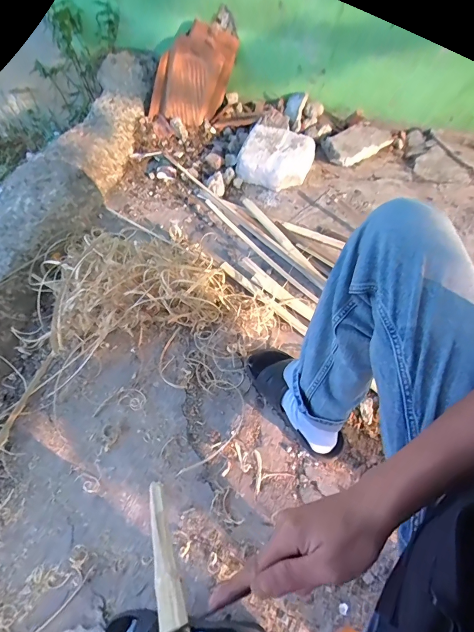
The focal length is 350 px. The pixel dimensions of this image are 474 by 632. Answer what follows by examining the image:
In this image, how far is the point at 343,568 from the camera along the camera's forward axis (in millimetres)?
280

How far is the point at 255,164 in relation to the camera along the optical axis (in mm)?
1184

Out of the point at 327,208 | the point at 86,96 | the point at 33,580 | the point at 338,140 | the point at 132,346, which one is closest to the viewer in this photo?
the point at 33,580

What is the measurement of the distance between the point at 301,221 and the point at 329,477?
2.463 ft

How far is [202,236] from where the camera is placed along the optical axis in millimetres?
1124

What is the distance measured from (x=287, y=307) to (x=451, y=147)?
0.961 meters

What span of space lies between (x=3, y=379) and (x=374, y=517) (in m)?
0.887

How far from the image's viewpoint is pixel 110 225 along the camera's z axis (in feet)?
3.663

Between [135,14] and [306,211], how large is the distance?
1.077 meters

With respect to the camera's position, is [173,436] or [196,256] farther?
[196,256]

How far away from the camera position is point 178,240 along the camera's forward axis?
1.071 metres

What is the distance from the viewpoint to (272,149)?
3.908 feet

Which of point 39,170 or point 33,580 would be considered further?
point 39,170

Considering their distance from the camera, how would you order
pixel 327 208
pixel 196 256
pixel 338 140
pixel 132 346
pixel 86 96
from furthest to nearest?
pixel 86 96 > pixel 338 140 > pixel 327 208 > pixel 196 256 > pixel 132 346

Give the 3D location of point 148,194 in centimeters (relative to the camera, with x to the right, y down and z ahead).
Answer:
(-30.9, -42.4, 120.7)

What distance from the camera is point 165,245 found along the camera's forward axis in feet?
3.412

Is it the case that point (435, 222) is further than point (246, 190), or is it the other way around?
point (246, 190)

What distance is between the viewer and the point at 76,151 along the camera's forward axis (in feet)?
3.988

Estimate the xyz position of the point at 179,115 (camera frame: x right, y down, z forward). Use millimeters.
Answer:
(-220, -769, 1334)

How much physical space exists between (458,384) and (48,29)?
1.867 meters

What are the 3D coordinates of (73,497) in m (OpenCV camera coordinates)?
(-0.343, 0.381, 0.728)

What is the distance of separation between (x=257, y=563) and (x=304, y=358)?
37.5 centimetres

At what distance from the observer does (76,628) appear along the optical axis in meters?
0.605
